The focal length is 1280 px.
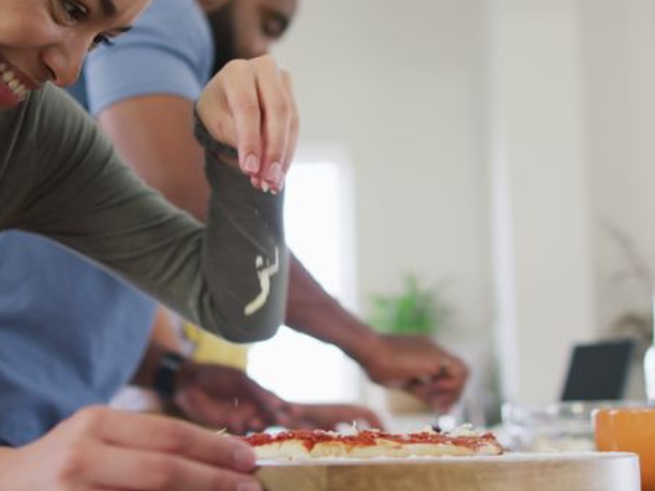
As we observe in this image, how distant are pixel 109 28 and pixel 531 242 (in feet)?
18.1

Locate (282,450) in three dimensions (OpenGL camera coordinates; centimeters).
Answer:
(-2, -10, -65)

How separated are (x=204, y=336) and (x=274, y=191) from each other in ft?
5.03

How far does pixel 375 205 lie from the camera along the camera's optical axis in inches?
297

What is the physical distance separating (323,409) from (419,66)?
6062 mm

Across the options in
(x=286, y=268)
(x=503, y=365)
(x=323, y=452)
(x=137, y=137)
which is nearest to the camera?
(x=323, y=452)

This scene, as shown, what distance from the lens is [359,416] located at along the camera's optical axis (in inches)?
66.5

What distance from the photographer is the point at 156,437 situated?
0.49 meters

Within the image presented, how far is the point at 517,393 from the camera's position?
6.19 meters

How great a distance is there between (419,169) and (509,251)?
1367mm

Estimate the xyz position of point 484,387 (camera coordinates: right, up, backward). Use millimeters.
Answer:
(868, -787, -7100)

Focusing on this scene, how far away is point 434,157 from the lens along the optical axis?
7.60 metres

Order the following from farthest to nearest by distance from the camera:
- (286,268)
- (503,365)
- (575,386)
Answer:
(503,365) → (575,386) → (286,268)

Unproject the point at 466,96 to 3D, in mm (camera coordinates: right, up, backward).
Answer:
(825, 886, -7598)

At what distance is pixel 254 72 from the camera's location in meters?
0.84

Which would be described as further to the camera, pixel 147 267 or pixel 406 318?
pixel 406 318

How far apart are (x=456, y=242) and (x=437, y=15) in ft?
4.47

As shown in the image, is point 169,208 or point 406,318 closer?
point 169,208

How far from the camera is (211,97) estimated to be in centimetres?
89

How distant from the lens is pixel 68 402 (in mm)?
1390

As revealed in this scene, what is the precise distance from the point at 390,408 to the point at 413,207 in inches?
64.4

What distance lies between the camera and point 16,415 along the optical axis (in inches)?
52.7
